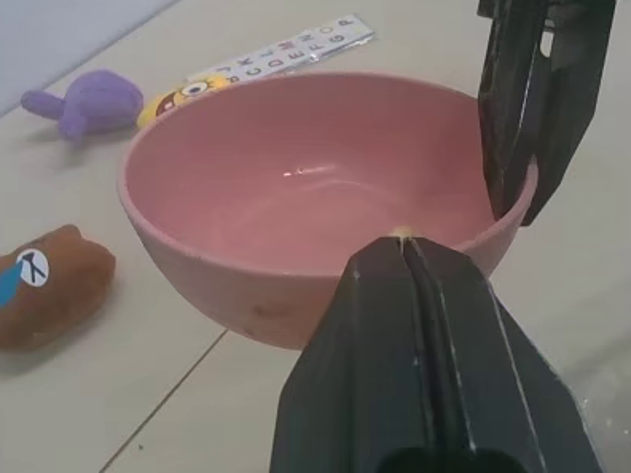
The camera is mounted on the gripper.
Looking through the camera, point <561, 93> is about 171 mm away.
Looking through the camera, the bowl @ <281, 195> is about 225 mm away.
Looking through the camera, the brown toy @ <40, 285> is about 401 mm away.
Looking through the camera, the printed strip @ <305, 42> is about 664 mm away.
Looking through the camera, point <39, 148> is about 600 mm away.
